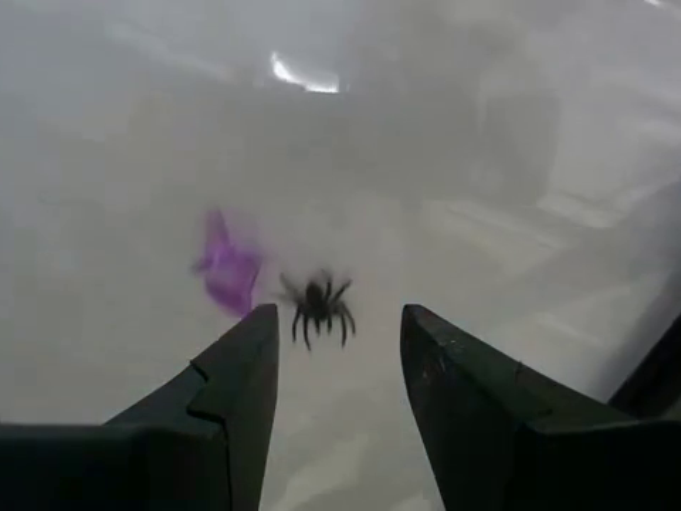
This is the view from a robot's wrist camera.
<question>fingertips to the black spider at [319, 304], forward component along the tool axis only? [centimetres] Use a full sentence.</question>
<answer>To be level with the black spider at [319, 304], the gripper must still advance 6.2 centimetres.</answer>
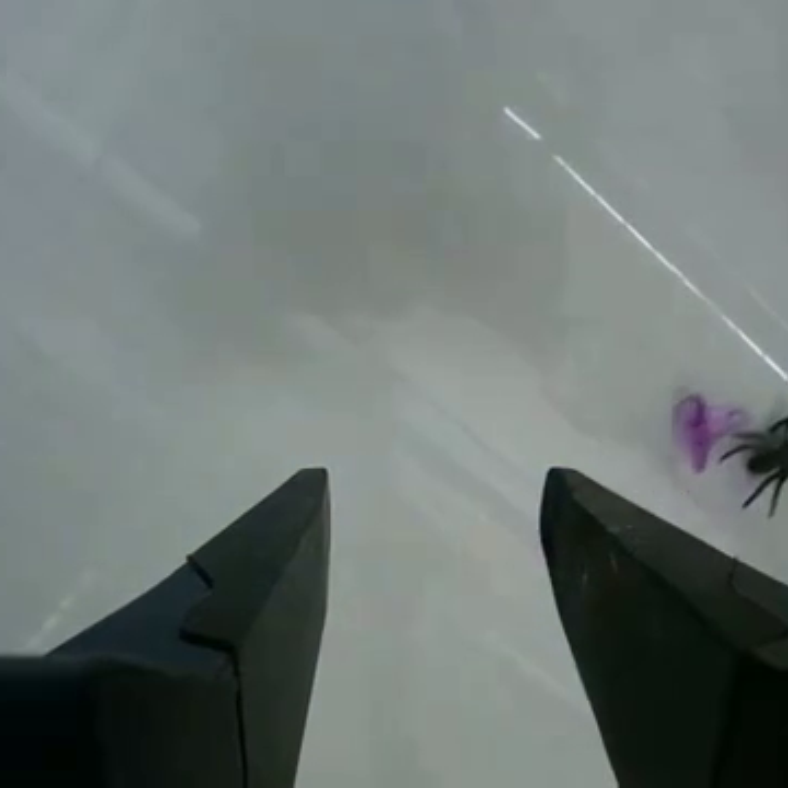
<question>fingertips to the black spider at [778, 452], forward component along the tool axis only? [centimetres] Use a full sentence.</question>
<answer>To be level with the black spider at [778, 452], the gripper must still advance 10.3 centimetres.</answer>
